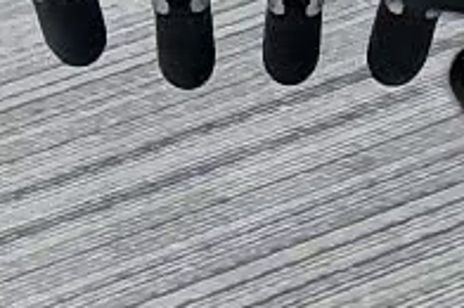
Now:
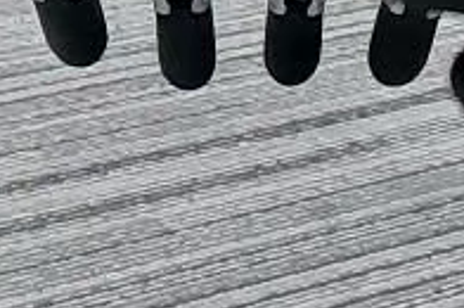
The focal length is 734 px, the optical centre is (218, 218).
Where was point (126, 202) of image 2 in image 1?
[182, 176]
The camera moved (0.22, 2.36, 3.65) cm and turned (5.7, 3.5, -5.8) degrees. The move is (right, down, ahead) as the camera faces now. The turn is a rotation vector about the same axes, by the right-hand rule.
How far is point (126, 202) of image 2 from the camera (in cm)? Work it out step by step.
Same point in image 1: (182, 176)
Lens distortion: small
Corrected for the turn = (182, 176) rotated by (-5.7, -3.5, 5.8) degrees = (138, 243)
Shift in y = 243 − 202 = 41 px
Pixels from centre = 243 − 218 = 25 px
Depth = (focal length × move down − pixels from centre × move ahead) / shift = (734 × 2.36 − 25 × 3.65) / 41 = (1732.24 − 91.25) / 41 = 1640.99 / 41 = 40.0 cm
